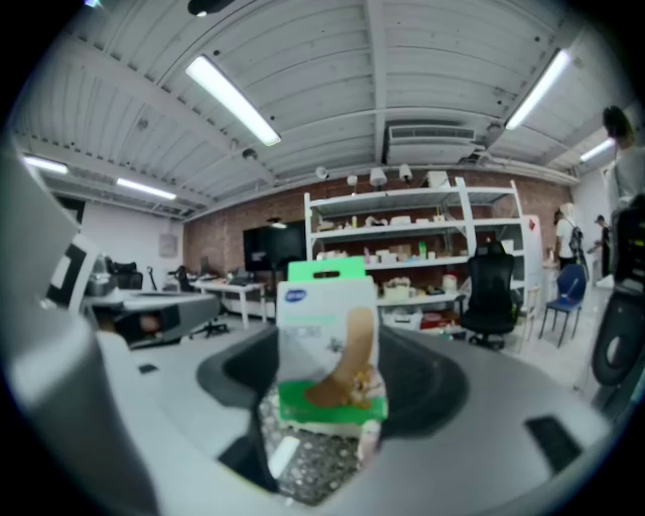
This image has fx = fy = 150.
Operator: Where along the depth axis is the spot at (341, 172), counting from the camera (metres)?
Robot: The depth is 2.30 metres.
Operator: Tell me how far it is between the spot at (329, 151) and the spot at (262, 164). (in metres)
Robot: ~1.21 metres
Operator: Order the spot at (403, 232) and the spot at (262, 164) by distance to the camera: which is closest?
Robot: Should be the spot at (403, 232).
Operator: Guess how far the spot at (327, 208) is from the lens. (in metres)
Robot: It's roughly 2.00 metres from the lens.
Operator: Report the depth value at the spot at (436, 261). (in metres)
Robot: Around 1.45 metres.
